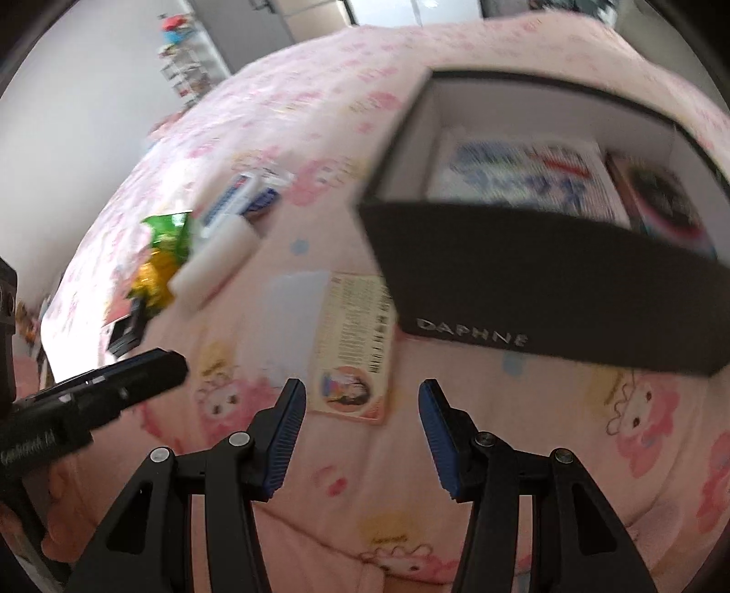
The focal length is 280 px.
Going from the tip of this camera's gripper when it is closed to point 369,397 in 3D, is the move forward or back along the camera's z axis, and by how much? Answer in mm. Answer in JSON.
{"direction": "forward", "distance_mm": 48}

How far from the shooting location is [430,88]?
188 mm

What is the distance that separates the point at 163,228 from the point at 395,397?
31.0cm

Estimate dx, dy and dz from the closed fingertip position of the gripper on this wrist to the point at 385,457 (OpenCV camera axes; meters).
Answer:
(0.014, 0.055, 0.032)

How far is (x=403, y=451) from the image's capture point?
0.161 metres

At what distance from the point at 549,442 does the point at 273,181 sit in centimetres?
34.2

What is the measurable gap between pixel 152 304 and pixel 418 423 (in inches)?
11.85

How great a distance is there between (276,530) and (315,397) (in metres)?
0.114

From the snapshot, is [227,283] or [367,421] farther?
[227,283]

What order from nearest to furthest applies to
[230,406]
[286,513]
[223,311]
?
[286,513]
[230,406]
[223,311]

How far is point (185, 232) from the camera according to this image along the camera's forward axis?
0.855ft

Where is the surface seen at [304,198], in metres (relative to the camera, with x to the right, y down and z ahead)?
(-0.060, -0.120, 0.273)

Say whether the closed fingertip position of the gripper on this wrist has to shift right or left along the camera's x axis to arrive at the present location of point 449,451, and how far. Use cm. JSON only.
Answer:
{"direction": "right", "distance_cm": 2.4}

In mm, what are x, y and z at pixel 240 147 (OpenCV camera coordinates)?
(-210, -287, 394)

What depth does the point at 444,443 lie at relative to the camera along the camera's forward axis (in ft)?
0.257

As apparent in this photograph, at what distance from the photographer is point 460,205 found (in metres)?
0.087

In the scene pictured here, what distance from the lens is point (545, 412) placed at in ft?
0.472

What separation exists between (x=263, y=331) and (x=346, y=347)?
7.3 cm

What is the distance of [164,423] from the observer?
0.208 meters

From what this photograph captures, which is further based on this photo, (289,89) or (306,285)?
(289,89)

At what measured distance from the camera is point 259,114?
18.18 inches

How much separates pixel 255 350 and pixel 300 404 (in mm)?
124

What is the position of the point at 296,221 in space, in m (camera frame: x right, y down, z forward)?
(-0.064, -0.089, 0.260)

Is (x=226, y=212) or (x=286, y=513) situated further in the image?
(x=226, y=212)

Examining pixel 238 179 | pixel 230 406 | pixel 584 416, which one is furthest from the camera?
pixel 238 179

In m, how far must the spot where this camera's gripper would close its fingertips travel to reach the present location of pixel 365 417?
0.054

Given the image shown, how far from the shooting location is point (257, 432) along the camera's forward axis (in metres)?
0.080
